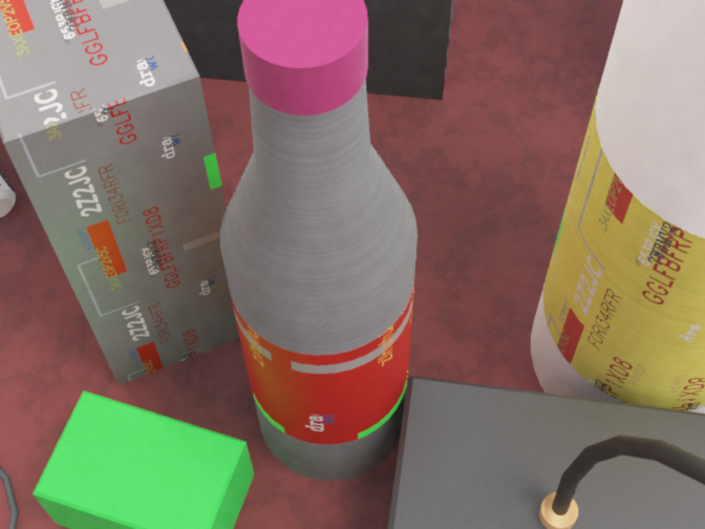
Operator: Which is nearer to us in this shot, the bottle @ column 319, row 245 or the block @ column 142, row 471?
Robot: bottle
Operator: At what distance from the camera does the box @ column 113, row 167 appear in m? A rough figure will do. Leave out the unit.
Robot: 0.34
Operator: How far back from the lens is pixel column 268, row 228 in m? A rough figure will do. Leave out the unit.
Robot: 0.30
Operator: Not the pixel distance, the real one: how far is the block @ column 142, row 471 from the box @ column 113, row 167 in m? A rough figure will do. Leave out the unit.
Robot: 0.12
